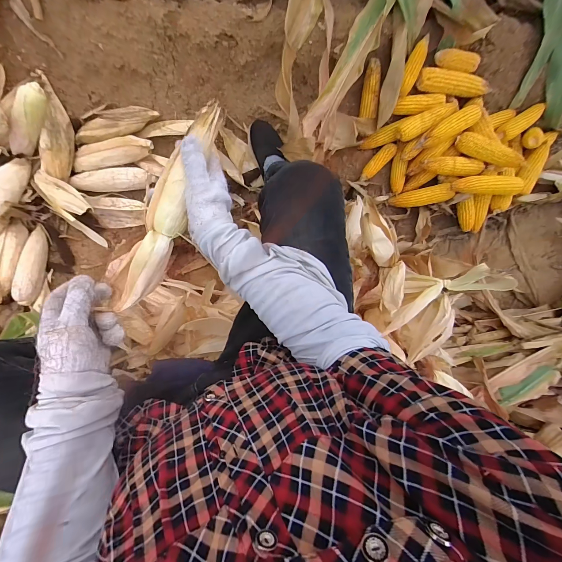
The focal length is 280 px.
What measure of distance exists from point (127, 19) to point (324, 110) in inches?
20.14

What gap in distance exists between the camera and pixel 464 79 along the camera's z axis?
2.638ft

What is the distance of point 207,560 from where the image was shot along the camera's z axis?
0.19m

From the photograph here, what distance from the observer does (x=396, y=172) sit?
2.974ft

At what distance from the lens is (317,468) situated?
214 millimetres

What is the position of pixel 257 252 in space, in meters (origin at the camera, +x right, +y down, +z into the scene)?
(-0.032, -0.040, 0.390)

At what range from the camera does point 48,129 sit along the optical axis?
27.00 inches

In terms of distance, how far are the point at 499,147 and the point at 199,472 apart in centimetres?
102.9

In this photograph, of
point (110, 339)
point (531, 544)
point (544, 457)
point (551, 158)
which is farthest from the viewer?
point (551, 158)

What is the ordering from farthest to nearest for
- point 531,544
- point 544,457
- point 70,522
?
point 70,522
point 544,457
point 531,544

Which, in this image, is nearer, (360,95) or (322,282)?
(322,282)

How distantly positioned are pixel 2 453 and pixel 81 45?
2.831 feet

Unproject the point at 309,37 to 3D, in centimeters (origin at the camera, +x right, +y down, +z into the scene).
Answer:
(7.5, -64.4, 73.9)

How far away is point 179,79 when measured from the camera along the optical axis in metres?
0.76

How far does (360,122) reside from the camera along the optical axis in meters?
0.79

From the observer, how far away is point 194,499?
22.9 cm

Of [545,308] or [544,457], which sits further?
[545,308]

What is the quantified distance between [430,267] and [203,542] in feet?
2.29

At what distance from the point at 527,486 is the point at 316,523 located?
13.2 cm

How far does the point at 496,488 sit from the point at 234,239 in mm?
353

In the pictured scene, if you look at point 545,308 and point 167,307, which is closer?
point 167,307

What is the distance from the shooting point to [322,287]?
15.50 inches

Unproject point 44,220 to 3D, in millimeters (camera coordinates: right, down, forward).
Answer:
(-640, -165, 758)
